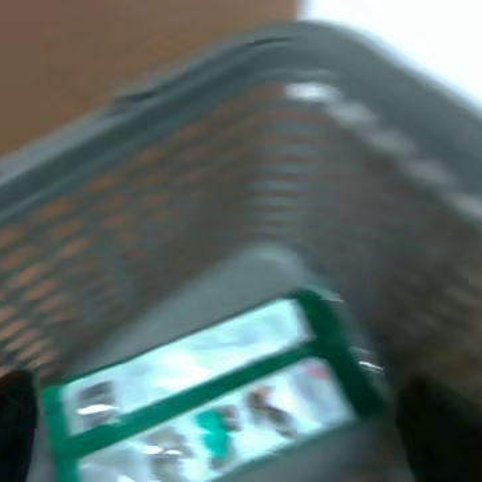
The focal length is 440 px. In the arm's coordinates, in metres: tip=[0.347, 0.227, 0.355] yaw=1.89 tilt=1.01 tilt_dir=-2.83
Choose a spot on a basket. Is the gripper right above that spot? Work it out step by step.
Basket: pixel (185, 188)
Spot straight below the gripper: (209, 479)
Error right in the picture ≈ -0.020 m
Error up in the picture ≈ 0.193 m
Picture right, in the arm's axes = (cos(yaw), sin(yaw)) = (cos(1.89), sin(1.89)) = (-0.314, 0.949)
Picture up, in the arm's axes = (-sin(yaw), cos(yaw)) = (-0.949, -0.314)
Move = error right × picture right + error up × picture up = -0.020 × (-0.314, 0.949) + 0.193 × (-0.949, -0.314) = (-0.177, -0.080) m
New position = tip + move = (0.347, 0.227) + (-0.177, -0.080) = (0.170, 0.147) m
Length of the move = √((-0.177)² + (-0.080)²) = 0.194 m
Lined up (within 0.02 m)? 0.194 ≥ 0.02, so no
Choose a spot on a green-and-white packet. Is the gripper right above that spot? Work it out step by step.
Green-and-white packet: pixel (198, 382)
Spot straight below the gripper: (209, 479)
Error right in the picture ≈ -0.011 m
Error up in the picture ≈ 0.082 m
Picture right, in the arm's axes = (cos(yaw), sin(yaw)) = (cos(1.89), sin(1.89)) = (-0.314, 0.949)
Picture up, in the arm's axes = (-sin(yaw), cos(yaw)) = (-0.949, -0.314)
Move = error right × picture right + error up × picture up = -0.011 × (-0.314, 0.949) + 0.082 × (-0.949, -0.314) = (-0.074, -0.036) m
New position = tip + move = (0.347, 0.227) + (-0.074, -0.036) = (0.273, 0.191) m
Length of the move = √((-0.074)² + (-0.036)²) = 0.082 m
Lined up (within 0.02 m)? 0.082 ≥ 0.02, so no
